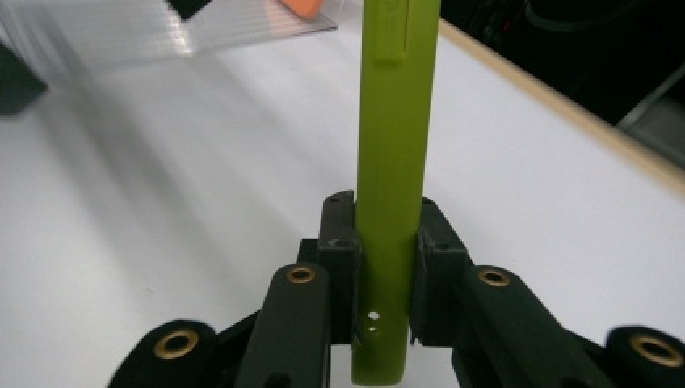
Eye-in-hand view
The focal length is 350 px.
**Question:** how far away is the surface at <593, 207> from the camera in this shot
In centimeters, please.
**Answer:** 24.8 centimeters.

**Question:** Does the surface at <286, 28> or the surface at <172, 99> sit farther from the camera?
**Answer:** The surface at <286, 28>.

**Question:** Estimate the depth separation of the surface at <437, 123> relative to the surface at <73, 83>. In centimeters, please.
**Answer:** 5.4 centimeters.

